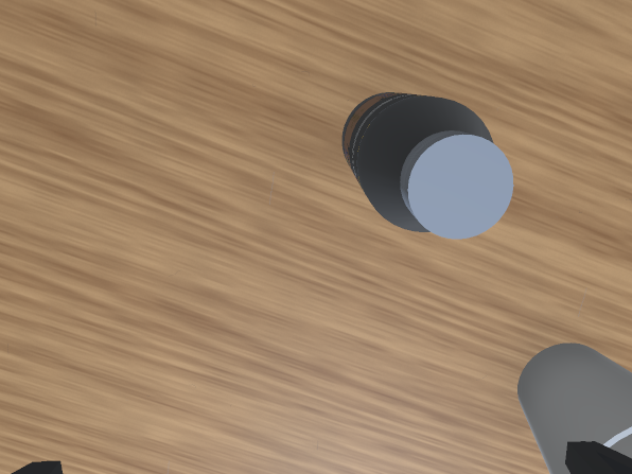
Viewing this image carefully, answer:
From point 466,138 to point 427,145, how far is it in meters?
0.010

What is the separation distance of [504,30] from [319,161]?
111mm

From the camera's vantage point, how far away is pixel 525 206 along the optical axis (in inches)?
11.84

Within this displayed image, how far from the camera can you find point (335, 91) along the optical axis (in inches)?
11.11

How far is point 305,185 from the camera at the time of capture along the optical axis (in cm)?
29.4

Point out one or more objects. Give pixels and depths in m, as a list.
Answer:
- cup (585, 406): 0.259 m
- bottle (431, 169): 0.157 m

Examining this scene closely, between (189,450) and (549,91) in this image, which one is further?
(189,450)

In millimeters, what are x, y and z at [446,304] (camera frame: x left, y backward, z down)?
(-73, -315, 38)

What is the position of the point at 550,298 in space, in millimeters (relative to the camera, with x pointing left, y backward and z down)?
(-131, -315, 34)

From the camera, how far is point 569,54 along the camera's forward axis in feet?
0.920

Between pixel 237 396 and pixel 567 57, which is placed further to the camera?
pixel 237 396

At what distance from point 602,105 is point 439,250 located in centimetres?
11.1

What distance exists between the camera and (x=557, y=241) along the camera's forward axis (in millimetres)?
306

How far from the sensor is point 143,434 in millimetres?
331

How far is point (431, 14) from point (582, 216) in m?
0.135

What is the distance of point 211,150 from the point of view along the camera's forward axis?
0.946ft

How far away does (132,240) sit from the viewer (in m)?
0.300
